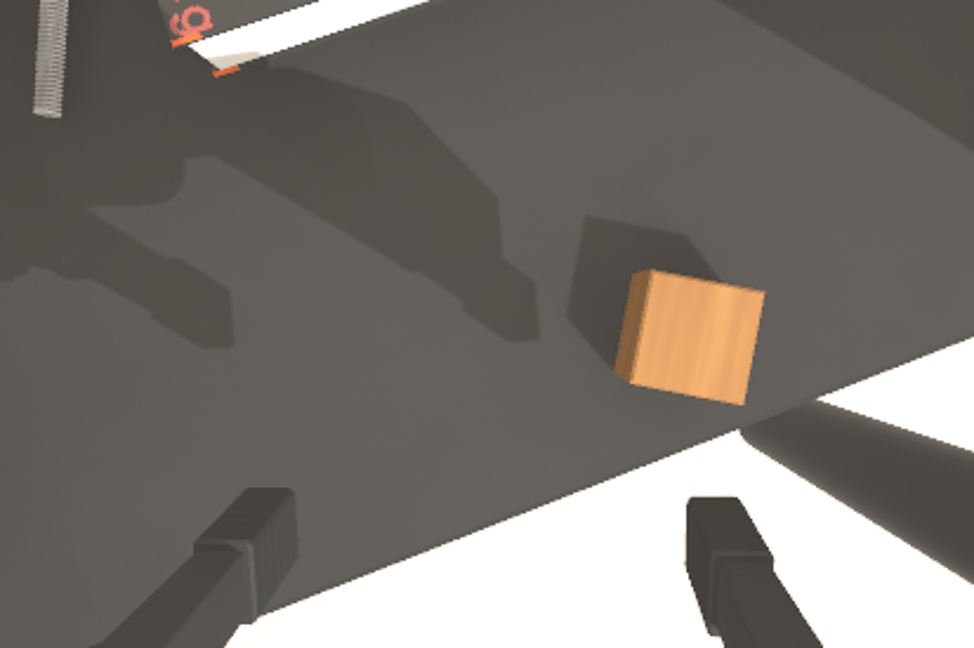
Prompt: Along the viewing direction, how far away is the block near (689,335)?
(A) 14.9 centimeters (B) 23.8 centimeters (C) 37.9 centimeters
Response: A

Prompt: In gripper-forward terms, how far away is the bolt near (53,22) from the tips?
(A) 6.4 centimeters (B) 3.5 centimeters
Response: A

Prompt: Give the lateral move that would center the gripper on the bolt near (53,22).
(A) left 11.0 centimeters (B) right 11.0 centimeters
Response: A

